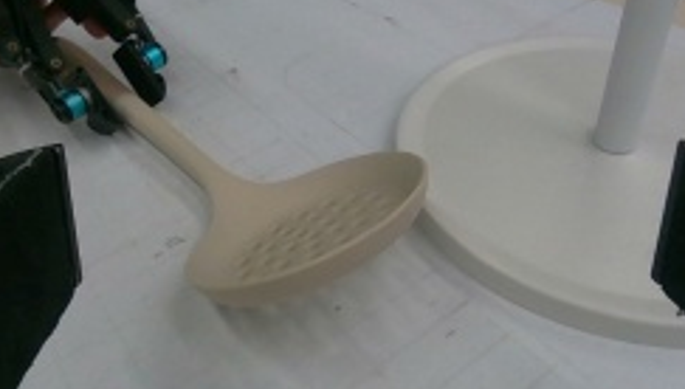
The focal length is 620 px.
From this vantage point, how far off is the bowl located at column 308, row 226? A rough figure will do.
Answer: Close to 26 cm.
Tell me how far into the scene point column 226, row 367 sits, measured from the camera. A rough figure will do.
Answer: Maybe 23 cm.
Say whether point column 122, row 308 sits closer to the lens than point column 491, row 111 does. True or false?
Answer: true
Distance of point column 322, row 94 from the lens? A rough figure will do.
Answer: Roughly 36 cm.
